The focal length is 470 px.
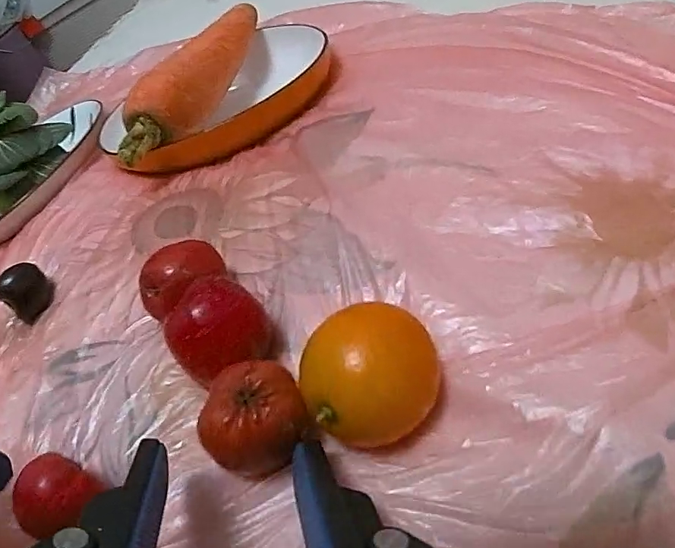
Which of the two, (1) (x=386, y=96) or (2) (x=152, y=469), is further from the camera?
(1) (x=386, y=96)

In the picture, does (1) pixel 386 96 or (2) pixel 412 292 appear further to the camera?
(1) pixel 386 96

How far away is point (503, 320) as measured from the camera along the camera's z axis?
13.5 cm

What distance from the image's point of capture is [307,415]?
121mm

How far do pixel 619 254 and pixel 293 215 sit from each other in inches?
5.00

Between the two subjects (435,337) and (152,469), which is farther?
(435,337)

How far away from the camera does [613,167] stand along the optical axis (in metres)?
0.161

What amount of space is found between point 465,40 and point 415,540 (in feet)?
0.878

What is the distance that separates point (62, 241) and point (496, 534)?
0.840 ft

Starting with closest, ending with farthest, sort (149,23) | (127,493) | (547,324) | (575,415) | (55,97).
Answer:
1. (127,493)
2. (575,415)
3. (547,324)
4. (55,97)
5. (149,23)

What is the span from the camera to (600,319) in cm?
12.6

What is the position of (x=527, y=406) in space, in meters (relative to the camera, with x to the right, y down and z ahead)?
(0.053, 0.033, 0.116)

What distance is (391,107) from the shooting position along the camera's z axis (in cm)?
22.8

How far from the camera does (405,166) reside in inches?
7.55

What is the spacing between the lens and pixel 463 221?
16.4cm

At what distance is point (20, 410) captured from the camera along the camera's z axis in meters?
0.158

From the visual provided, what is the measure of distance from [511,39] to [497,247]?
0.165 metres

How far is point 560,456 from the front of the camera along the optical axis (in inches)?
4.09

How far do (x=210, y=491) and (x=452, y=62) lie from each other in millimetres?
241

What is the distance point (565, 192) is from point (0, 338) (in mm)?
269

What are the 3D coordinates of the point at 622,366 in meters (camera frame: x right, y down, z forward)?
(0.084, 0.023, 0.115)

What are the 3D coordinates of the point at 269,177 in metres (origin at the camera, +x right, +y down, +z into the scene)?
(-0.031, -0.045, 0.216)

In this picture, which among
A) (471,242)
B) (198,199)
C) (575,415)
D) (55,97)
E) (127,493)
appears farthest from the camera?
(55,97)
